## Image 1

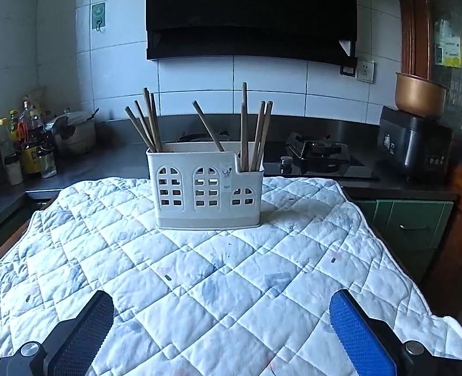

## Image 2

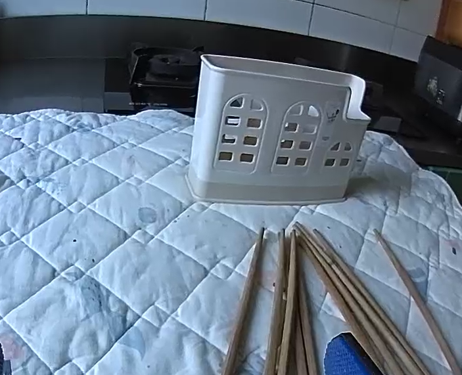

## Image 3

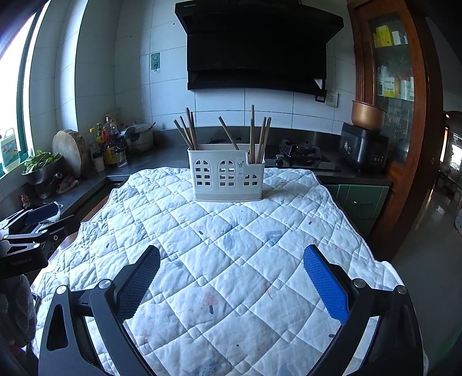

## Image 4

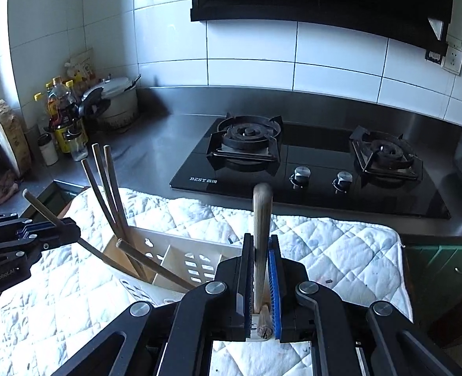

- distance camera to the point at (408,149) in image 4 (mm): 589
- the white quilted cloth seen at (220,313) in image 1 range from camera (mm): 300
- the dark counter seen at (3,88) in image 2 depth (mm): 731
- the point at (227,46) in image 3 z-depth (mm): 782
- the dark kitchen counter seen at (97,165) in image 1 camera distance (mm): 903
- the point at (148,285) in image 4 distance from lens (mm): 215
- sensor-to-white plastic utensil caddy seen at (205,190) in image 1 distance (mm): 448
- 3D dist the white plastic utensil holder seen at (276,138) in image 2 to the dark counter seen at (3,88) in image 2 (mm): 624
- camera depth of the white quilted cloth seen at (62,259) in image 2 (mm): 311
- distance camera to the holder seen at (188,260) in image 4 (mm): 278
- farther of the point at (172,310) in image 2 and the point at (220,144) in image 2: point at (220,144) in image 2
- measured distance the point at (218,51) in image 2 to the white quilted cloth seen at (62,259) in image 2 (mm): 936
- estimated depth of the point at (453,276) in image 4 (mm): 464
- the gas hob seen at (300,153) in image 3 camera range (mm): 897
